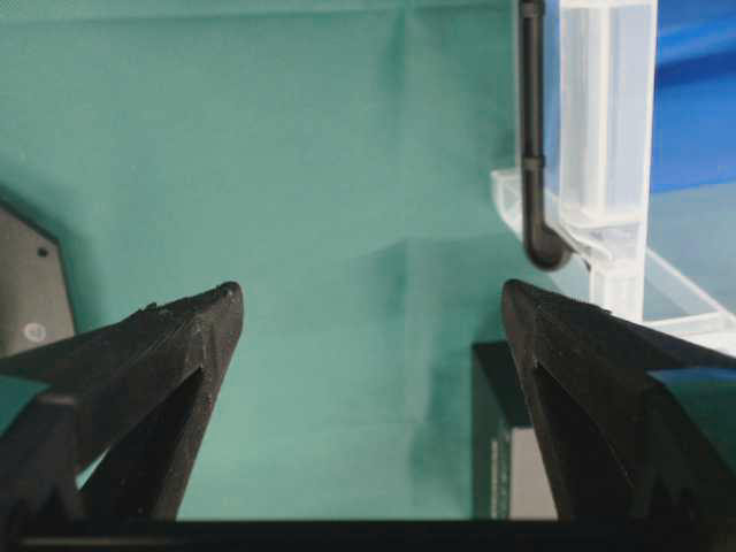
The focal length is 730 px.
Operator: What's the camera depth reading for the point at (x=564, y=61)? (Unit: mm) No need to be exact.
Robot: 233
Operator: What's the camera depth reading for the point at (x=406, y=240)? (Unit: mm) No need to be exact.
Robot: 402
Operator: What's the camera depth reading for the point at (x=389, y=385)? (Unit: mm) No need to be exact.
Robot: 436
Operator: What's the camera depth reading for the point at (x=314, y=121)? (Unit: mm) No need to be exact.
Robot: 372
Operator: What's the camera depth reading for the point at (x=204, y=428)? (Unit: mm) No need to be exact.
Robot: 146
